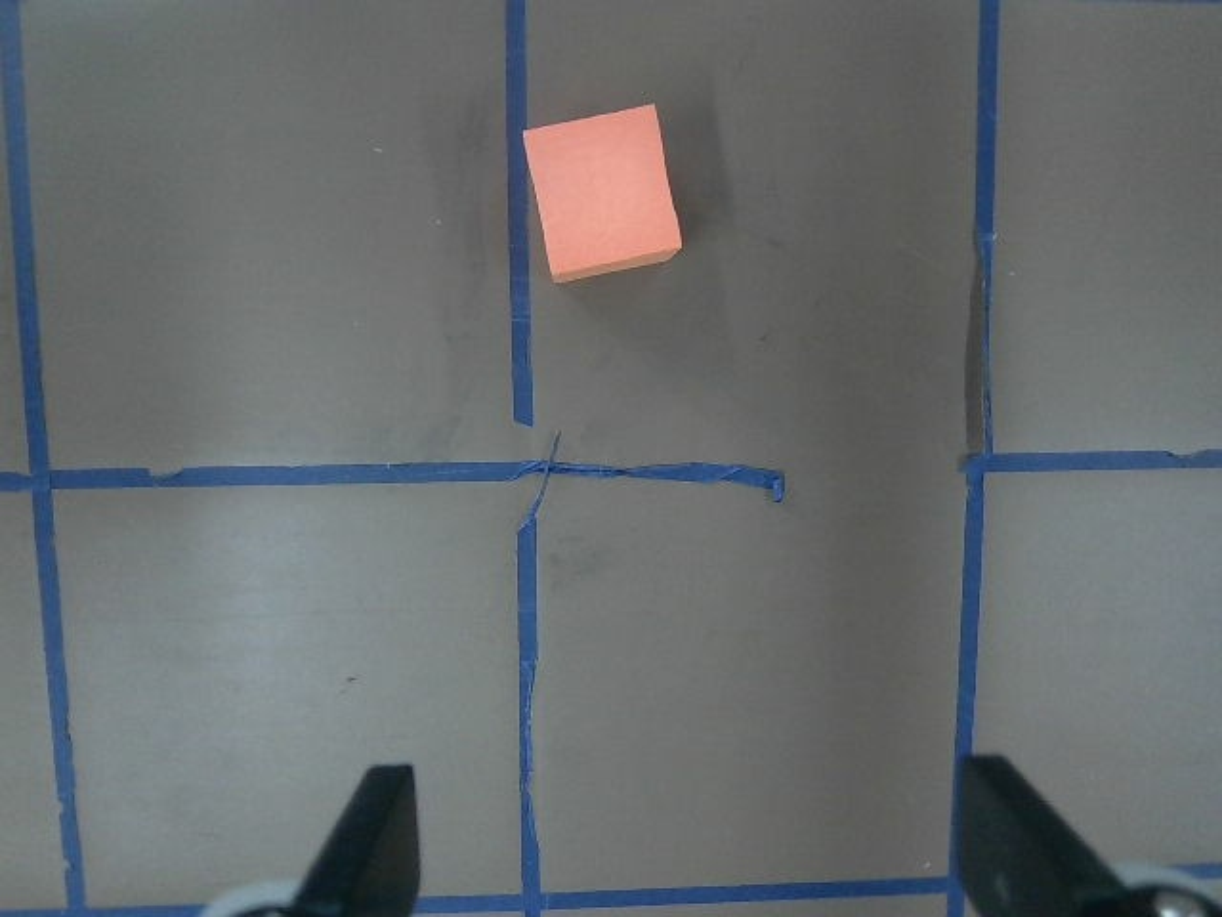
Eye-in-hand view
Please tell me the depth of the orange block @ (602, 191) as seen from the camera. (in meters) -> 0.390 m
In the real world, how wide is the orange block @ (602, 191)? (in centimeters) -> 5.9 cm
